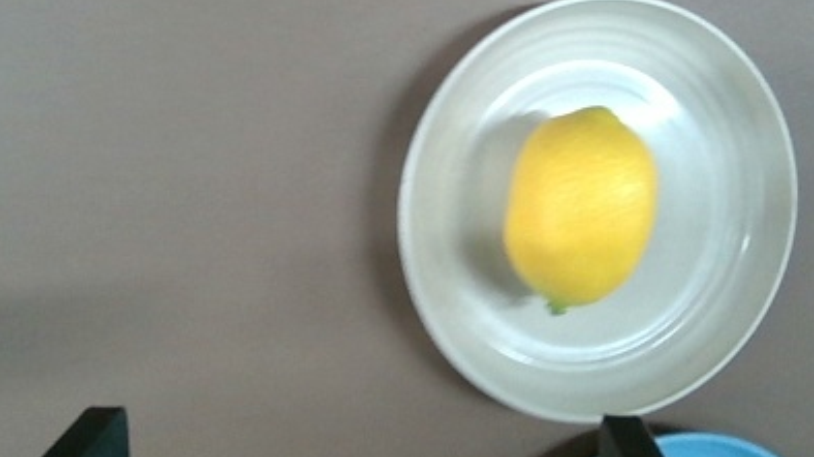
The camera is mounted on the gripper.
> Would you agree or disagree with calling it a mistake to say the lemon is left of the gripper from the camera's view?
Agree
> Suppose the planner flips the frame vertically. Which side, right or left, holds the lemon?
Right
